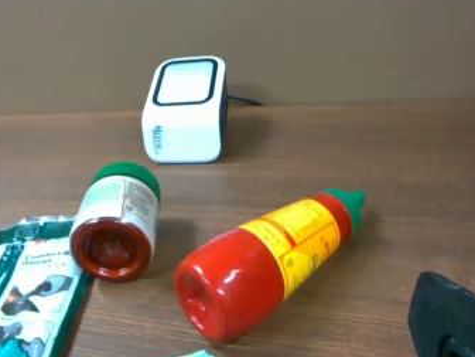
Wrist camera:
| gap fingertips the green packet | 30.3 cm. |
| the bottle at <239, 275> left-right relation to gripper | Right. |
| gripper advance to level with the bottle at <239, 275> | 14.2 cm. |
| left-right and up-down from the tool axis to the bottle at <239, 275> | Right: 2.9 cm; down: 12.6 cm. |
